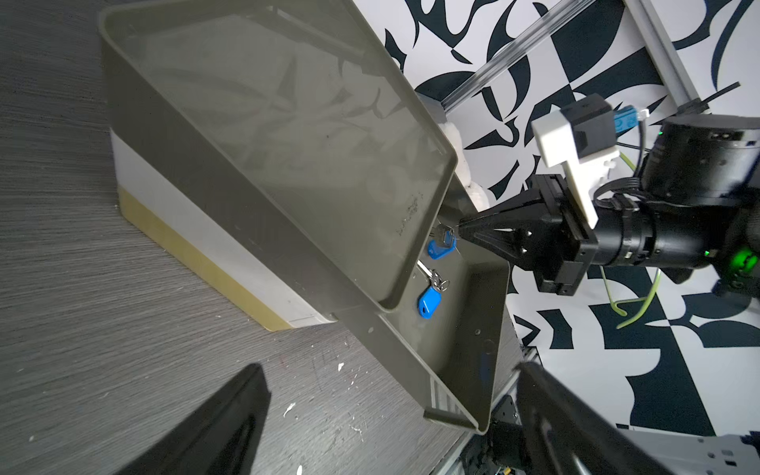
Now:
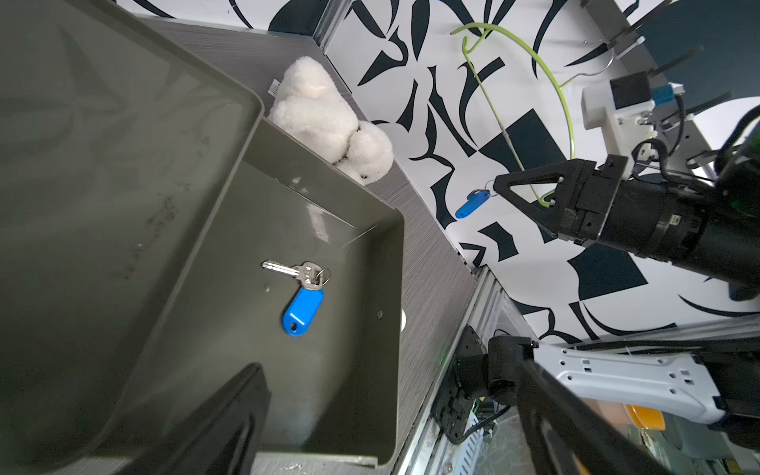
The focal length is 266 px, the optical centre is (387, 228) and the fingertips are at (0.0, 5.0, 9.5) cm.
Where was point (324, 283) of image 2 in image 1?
[443, 290]
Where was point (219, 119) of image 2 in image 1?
[434, 160]
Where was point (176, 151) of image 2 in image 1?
[419, 174]
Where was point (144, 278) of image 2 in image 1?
[405, 238]
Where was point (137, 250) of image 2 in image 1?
[404, 221]
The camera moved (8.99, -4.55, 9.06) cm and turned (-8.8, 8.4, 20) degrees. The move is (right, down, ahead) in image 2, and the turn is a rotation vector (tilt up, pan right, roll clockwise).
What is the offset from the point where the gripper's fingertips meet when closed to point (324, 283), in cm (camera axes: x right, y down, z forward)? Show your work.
Match in image 1: (443, 290)
Lens distortion: small
Without the rotation = (443, 290) rotated by (8.8, -8.4, -20) degrees = (413, 233)
Disparity in x = 413 - 324 = 89 px
Pixels from centre = 413 - 387 = 26 px
Depth = (focal length × move right - pixels from centre × move ahead) / disparity = (266 × 8.99 - 26 × 9.06) / 89 = (2391.34 - 235.56) / 89 = 2155.78 / 89 = 24.2 cm
Right of the camera ≈ -5.7 cm
Down from the camera ≈ 4.7 cm
Offset = (right, down, depth) - fingertips = (-5.7, 4.7, 24.2) - (0.0, 5.0, 9.5) = (-5.7, -0.3, 14.7) cm
Would the fingertips close on that exact spot? no
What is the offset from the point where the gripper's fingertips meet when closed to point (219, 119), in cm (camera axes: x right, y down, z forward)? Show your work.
Match in image 1: (434, 160)
Lens distortion: small
Without the rotation = (434, 160) rotated by (8.8, -8.4, -20) degrees = (362, 110)
Disparity in x = 362 - 219 = 143 px
Pixels from centre = 362 - 387 = -25 px
Depth = (focal length × move right - pixels from centre × move ahead) / disparity = (266 × 8.99 - (-25) × 9.06) / 143 = (2391.34 - (-226.5)) / 143 = 2617.84 / 143 = 18.3 cm
Right of the camera ≈ -11.6 cm
Down from the camera ≈ -7.1 cm
Offset = (right, down, depth) - fingertips = (-11.6, -7.1, 18.3) - (0.0, 5.0, 9.5) = (-11.6, -12.1, 8.8) cm
Would the fingertips close on that exact spot? no
